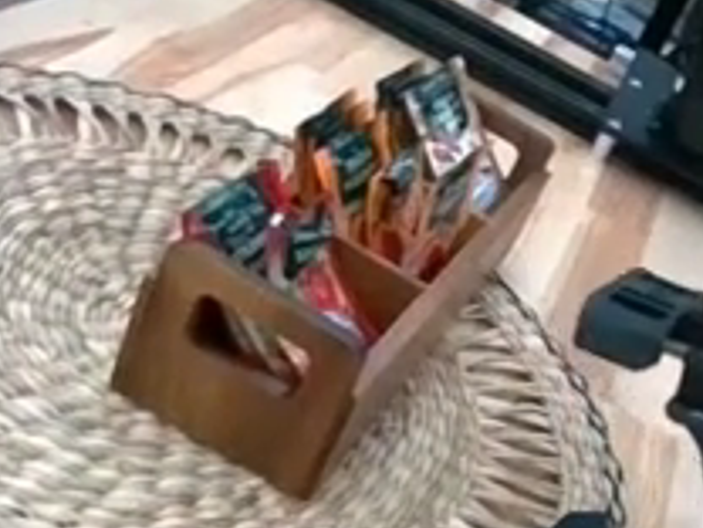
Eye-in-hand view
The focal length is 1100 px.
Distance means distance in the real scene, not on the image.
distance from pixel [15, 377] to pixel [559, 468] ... 20.6cm.
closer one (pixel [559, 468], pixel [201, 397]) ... Pixel [201, 397].
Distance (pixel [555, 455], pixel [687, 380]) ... 9.9cm.
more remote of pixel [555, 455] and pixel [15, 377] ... Pixel [555, 455].
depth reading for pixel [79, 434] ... 37.2cm.
